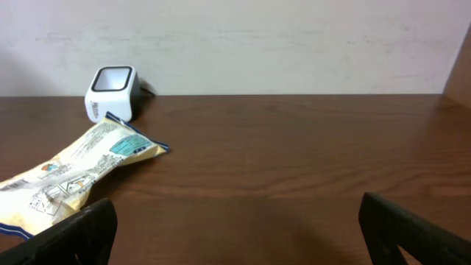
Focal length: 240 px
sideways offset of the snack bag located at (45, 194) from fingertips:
left: 216 mm
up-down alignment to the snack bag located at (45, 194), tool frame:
down: 106 mm
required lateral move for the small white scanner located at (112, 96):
left
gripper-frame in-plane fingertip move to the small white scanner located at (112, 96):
left: 237 mm, down: 57 mm
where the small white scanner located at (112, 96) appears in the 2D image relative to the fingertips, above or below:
above
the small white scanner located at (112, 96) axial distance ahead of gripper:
374 mm
